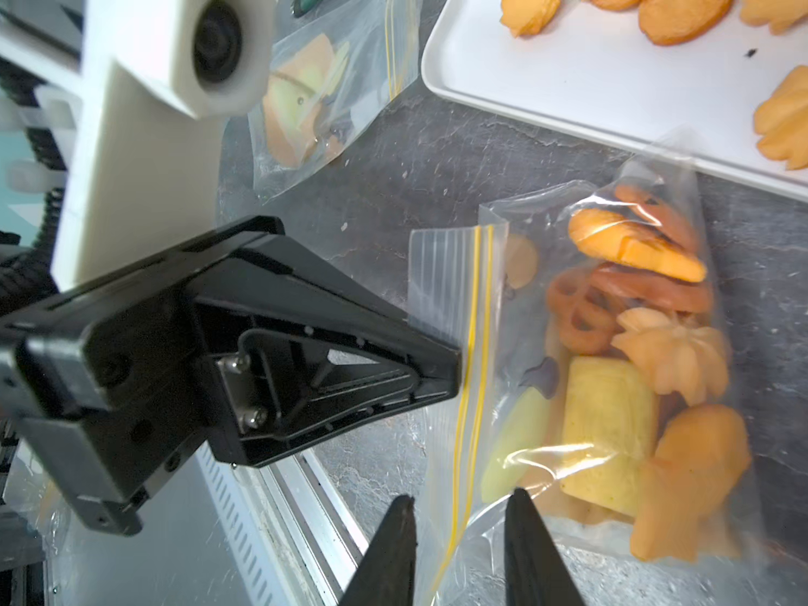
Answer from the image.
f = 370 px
<question>To aim at the ziploc bag at x=346, y=60, must I shift up or down in what my camera sees?</question>
<answer>up</answer>
<question>To aim at the white tray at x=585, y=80, must I shift up or down in what my camera sees?</question>
<answer>up</answer>
<question>Left or right of the claw is the ziploc bag at x=346, y=60?</question>
<answer>left</answer>
<question>How far away along the pointing direction is the white tray from the gripper fingertips? Use centimetres. Digits only.</question>
<answer>18.6</answer>
<question>How far must the jaws travel forward to reach the level of the ziploc bag at x=346, y=60? Use centimetres. Digits only.</question>
<answer>36.2</answer>
<question>sideways offset the white tray vs gripper
Use centimetres. Digits only. Count right as positive.</question>
<answer>+7.4</answer>
